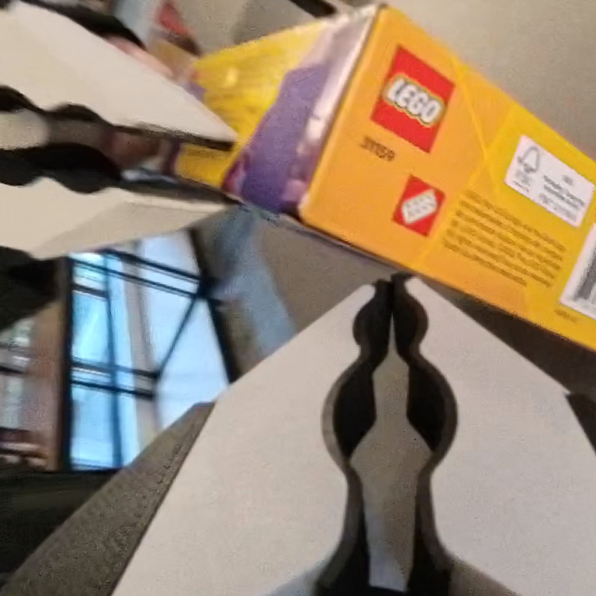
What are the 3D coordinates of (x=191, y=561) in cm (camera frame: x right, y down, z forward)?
(-1.2, 3.1, 7.2)

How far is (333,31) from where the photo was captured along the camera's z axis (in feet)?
0.407

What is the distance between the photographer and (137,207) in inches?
6.30

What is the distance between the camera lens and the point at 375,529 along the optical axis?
299mm

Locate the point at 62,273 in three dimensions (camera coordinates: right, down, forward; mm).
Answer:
(-123, -11, 359)

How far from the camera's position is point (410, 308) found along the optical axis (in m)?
0.119

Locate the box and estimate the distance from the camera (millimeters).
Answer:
(496,210), 132 millimeters

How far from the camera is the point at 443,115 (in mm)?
121

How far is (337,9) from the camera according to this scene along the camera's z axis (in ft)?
2.103

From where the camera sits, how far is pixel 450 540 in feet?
0.227

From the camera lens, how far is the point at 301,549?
0.071 metres
